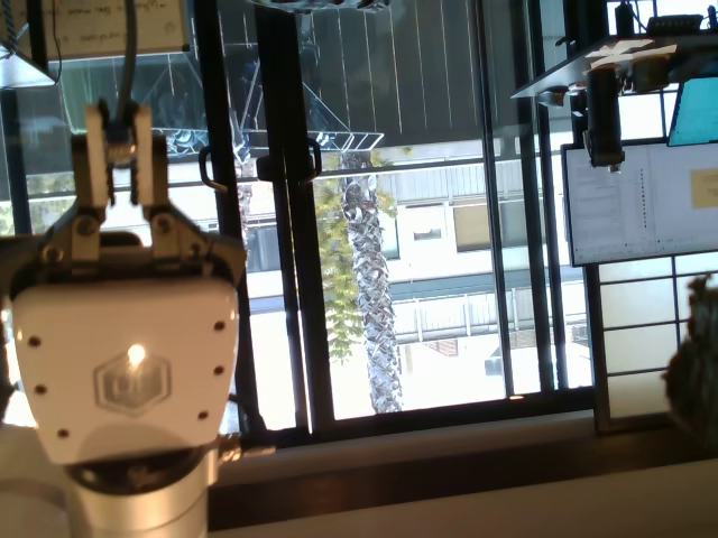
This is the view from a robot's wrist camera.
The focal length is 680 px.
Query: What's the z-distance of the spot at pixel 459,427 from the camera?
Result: About 8.8 feet
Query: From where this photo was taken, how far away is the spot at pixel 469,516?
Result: About 8.0 feet
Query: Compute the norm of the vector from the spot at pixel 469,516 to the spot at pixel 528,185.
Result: About 4.1 feet
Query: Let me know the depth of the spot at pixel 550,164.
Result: About 8.5 feet
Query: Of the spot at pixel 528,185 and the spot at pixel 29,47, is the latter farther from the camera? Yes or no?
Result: No
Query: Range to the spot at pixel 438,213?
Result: About 9.1 feet
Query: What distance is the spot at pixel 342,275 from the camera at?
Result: About 9.1 feet
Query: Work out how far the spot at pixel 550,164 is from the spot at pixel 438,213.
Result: About 1.5 feet
